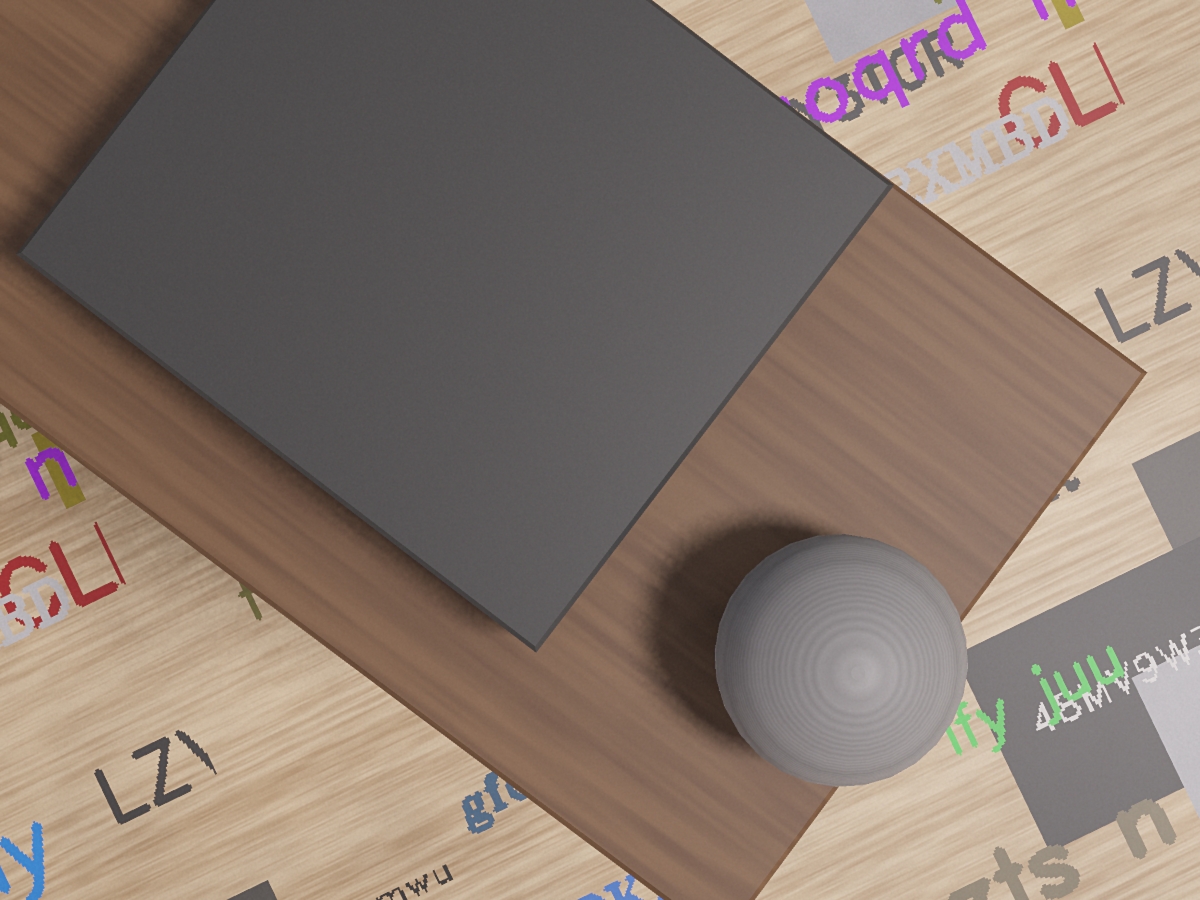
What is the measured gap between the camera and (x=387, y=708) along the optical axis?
0.63m

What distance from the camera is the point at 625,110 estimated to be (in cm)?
29.1

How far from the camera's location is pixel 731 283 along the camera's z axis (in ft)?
0.95

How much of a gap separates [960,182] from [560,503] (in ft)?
1.25

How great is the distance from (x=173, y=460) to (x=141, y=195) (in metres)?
0.05

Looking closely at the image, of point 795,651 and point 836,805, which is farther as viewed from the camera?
point 836,805

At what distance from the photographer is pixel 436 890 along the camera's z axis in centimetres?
63.2

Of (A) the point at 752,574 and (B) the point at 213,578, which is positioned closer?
(A) the point at 752,574

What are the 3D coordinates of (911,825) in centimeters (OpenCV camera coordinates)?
(10.6, 12.8, 63.3)

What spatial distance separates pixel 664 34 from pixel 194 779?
1.352 ft

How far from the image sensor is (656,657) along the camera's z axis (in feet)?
1.04

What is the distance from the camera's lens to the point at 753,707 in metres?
0.28

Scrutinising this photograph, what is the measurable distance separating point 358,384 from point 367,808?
1.211 ft

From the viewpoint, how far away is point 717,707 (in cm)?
31.6

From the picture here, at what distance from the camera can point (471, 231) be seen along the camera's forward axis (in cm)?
29.1

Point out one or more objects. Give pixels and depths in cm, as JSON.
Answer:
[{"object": "box", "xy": [461, 260], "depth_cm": 29.1}]

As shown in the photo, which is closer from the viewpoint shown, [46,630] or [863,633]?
[863,633]

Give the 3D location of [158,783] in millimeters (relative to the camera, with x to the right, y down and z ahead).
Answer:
(-150, 113, 632)
